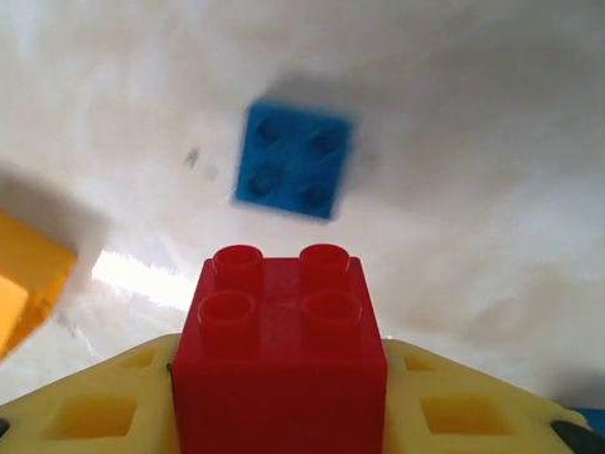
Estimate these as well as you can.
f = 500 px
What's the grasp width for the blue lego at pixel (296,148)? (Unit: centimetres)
3.1 centimeters.
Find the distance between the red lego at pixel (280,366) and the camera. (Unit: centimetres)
6.8 centimeters.
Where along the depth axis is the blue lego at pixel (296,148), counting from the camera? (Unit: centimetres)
14.5 centimeters.
